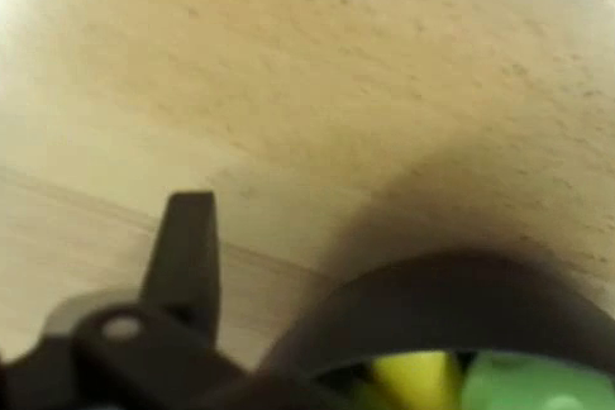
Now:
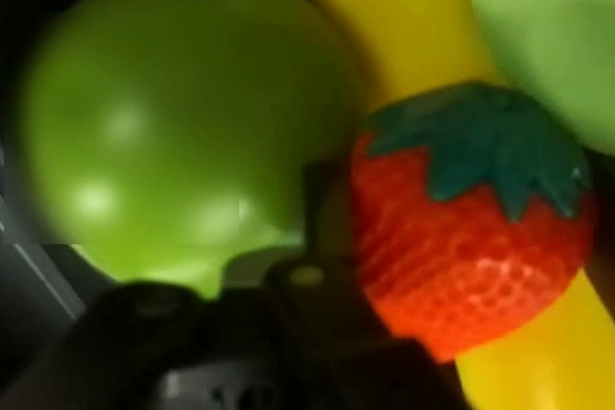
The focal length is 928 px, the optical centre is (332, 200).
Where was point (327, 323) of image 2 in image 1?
on the gripper
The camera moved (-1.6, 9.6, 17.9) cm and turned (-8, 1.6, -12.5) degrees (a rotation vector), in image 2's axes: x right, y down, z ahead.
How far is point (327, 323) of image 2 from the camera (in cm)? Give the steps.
In image 1: it moves with the camera, so can't triangulate
Estimated depth ≈ 11.3 cm
